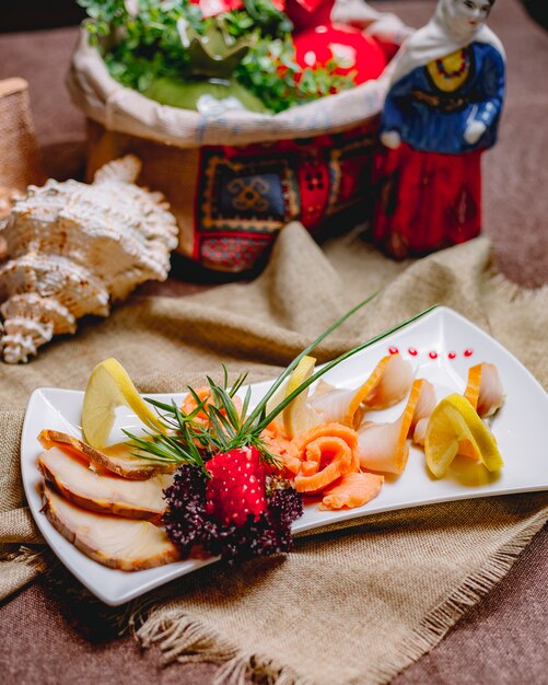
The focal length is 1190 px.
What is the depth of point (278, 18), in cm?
86.3
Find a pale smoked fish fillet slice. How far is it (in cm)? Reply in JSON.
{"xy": [109, 536], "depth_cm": 59.4}
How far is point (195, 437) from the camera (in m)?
0.623
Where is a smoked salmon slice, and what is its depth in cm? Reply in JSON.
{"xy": [324, 455], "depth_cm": 64.0}
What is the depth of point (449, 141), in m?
0.796
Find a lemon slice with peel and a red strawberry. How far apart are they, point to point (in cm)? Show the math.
Lemon slice with peel: pixel (108, 399), depth ≈ 64.5 cm
Red strawberry: pixel (236, 486), depth ≈ 59.0 cm
Difference in the image plane ≈ 8.1 cm
Depth difference = 64.5 − 59.0 = 5.5 cm
Distance = √(difference in the image plane² + depth difference²) = √(8.1² + 5.5²) = 9.8 cm
